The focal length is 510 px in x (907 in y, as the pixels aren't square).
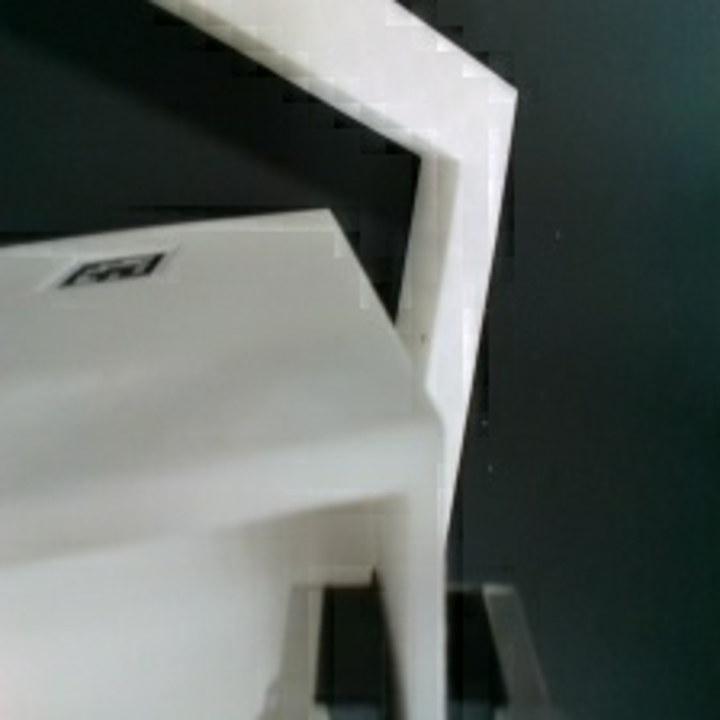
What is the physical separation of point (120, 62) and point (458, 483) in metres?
0.166

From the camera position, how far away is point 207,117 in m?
0.175

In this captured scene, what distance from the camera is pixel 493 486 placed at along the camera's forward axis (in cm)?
24.3

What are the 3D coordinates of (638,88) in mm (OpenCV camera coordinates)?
(131, -72, 244)

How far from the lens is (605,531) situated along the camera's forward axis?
0.276 metres

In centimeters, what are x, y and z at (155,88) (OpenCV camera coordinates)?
(-6.9, -4.9, 16.8)

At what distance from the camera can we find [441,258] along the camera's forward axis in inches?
7.24

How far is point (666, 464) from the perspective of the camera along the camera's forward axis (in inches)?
11.34

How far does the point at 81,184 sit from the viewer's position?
16.4cm

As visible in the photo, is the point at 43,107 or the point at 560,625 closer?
the point at 43,107

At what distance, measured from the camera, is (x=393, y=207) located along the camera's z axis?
205 millimetres

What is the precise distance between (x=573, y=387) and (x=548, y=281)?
3.7cm

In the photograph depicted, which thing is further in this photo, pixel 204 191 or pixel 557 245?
pixel 557 245

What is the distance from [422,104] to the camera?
172 mm

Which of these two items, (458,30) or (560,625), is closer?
(458,30)

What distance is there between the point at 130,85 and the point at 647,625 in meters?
0.310

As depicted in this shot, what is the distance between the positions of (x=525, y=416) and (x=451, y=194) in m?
0.091

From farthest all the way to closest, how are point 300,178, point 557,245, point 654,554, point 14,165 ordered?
point 654,554, point 557,245, point 300,178, point 14,165

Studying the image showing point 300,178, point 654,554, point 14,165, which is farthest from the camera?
point 654,554

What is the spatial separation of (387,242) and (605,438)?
0.464 ft

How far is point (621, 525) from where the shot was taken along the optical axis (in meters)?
0.281

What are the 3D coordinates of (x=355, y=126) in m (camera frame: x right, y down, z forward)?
(-0.004, -0.049, 0.195)

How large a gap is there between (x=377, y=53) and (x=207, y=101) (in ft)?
0.195
